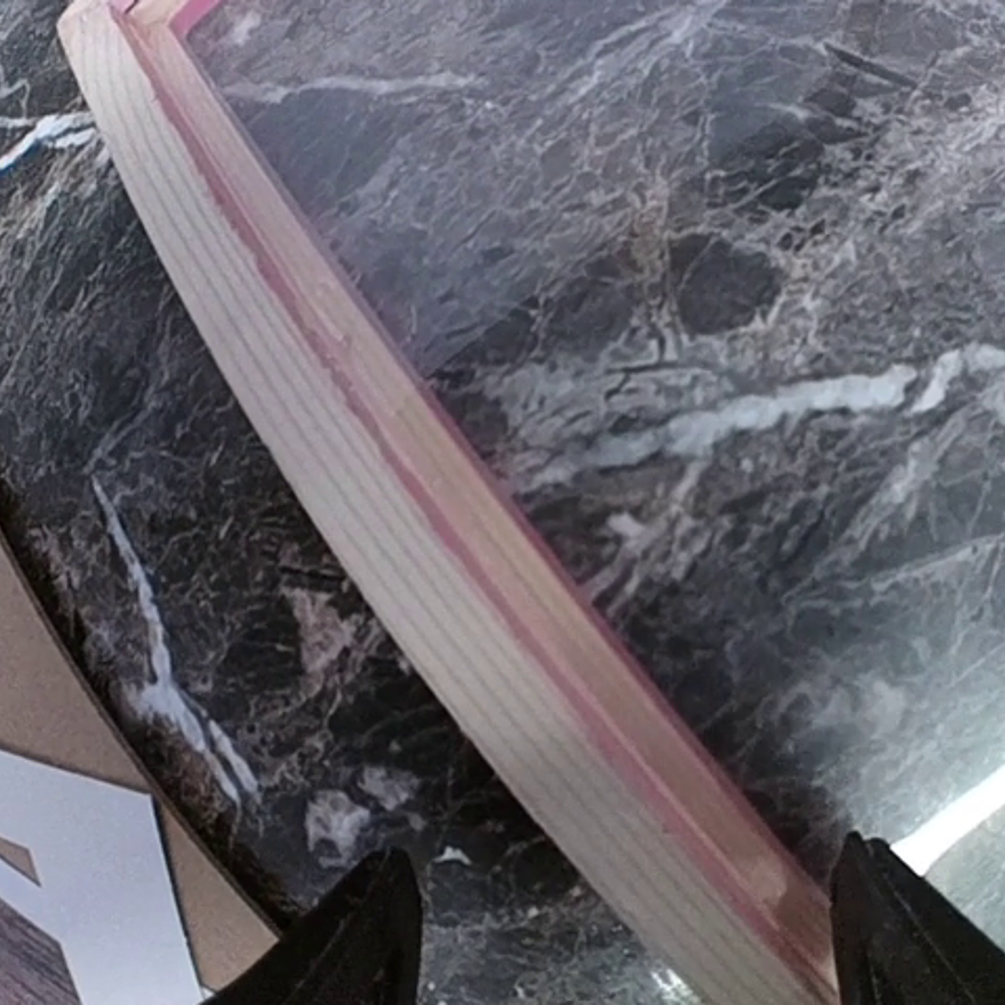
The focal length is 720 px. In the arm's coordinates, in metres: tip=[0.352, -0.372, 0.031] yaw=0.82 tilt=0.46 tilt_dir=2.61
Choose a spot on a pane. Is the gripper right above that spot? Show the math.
Pane: at (863, 329)
Spot straight below the gripper: (627, 885)
Gap right in the image ≈ 0.035 m
Gap up in the image ≈ 0.079 m
Image right, in the arm's axes = (cos(yaw), sin(yaw)) = (cos(0.82), sin(0.82)) = (0.682, 0.731)
Image up, in the arm's axes = (-sin(yaw), cos(yaw)) = (-0.731, 0.682)
Move = gap right × image right + gap up × image up = 0.035 × (0.682, 0.731) + 0.079 × (-0.731, 0.682) = (-0.034, 0.079) m
Target = tip + move = (0.352, -0.372) + (-0.034, 0.079) = (0.318, -0.293) m
Distance to move = √((-0.034)² + 0.079²) = 0.086 m
Lined up (within 0.02 m)? 0.086 ≥ 0.02, so no
